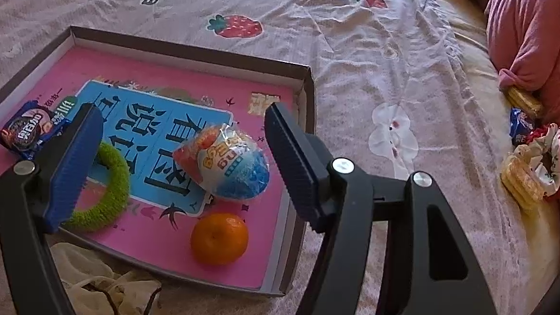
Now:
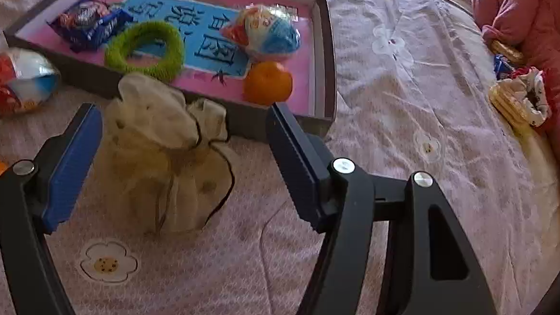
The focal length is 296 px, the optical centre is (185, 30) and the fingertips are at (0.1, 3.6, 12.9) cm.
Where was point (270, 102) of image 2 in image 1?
[217, 265]
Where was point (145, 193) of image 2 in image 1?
out of view
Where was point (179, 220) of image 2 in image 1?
out of view
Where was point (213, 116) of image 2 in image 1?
[131, 308]
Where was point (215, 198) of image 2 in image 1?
out of view
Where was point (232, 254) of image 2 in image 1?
out of view
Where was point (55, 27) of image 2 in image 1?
out of view
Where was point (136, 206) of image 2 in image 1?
out of view
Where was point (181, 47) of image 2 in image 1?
[124, 180]
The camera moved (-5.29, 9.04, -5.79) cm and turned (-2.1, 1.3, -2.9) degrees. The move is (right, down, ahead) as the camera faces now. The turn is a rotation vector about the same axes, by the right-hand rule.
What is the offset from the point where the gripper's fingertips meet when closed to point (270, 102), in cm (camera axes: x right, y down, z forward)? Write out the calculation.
In image 1: (217, 265)
Lens distortion: too large to triangulate
Estimated depth: about 20.8 cm
Right of the camera: about 6.3 cm
Down from the camera: about 5.3 cm
From the fingertips = (right, down, depth) - fingertips = (6.3, 5.3, 20.8) - (0.1, 3.6, 12.9) = (6.2, 1.7, 7.9) cm
If I closed now, would that point be between the fingertips? no
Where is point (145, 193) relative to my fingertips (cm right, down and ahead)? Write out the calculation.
In image 1: out of view, so can't triangulate
Estimated depth: about 13.8 cm
Right of the camera: about -2.1 cm
Down from the camera: about 8.6 cm
From the fingertips = (right, down, depth) - fingertips = (-2.1, 8.6, 13.8) - (0.1, 3.6, 12.9) = (-2.2, 5.0, 0.9) cm
If I closed now, would that point be between the fingertips? no
